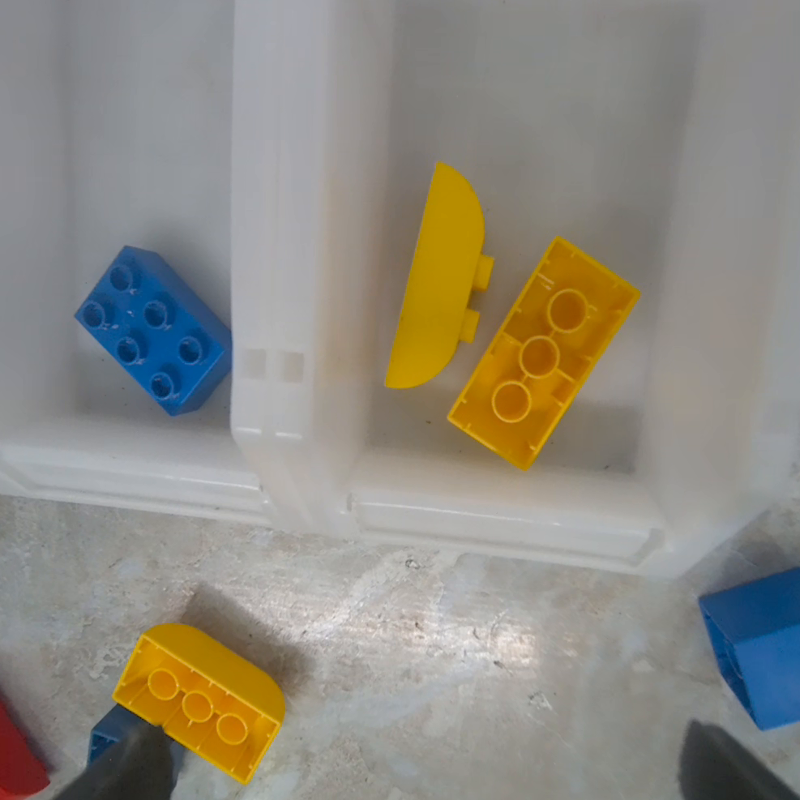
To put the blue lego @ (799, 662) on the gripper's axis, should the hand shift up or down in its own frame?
down
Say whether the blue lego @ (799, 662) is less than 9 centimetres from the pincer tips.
no
